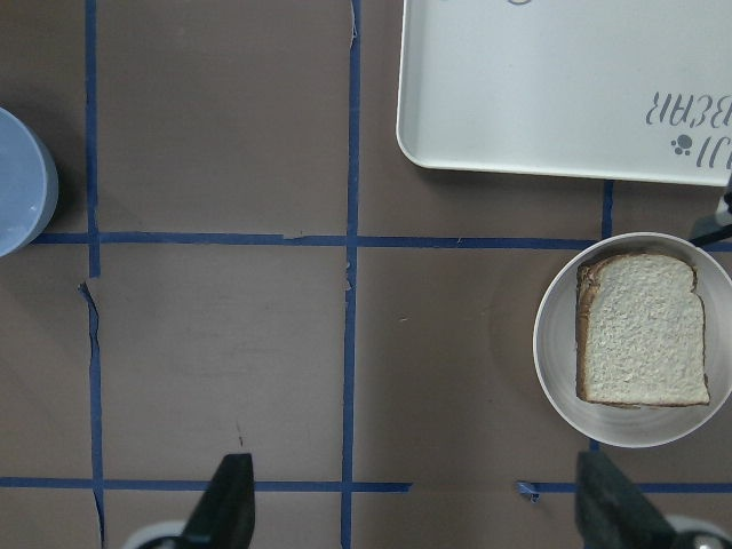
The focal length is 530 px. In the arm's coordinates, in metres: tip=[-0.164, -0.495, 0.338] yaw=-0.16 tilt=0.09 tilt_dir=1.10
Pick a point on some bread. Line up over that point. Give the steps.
Bread: at (638, 303)
Spot straight below the gripper: (375, 327)
Gap right in the picture: about 0.235 m
Gap up in the picture: about 0.020 m
Picture right, in the arm's axes = (cos(yaw), sin(yaw)) = (cos(-0.16), sin(-0.16)) = (0.987, -0.159)
Picture up, in the arm's axes = (-sin(yaw), cos(yaw)) = (0.159, 0.987)
Move = gap right * picture right + gap up * picture up = 0.235 * (0.987, -0.159) + 0.020 * (0.159, 0.987) = (0.235, -0.018) m
Goal = tip + move = (-0.164, -0.495) + (0.235, -0.018) = (0.071, -0.513) m
Distance to move = sqrt(0.235^2 + (-0.018)^2) = 0.236 m
Lined up before moving (within 0.02 m)? 0.236 >= 0.02, so no
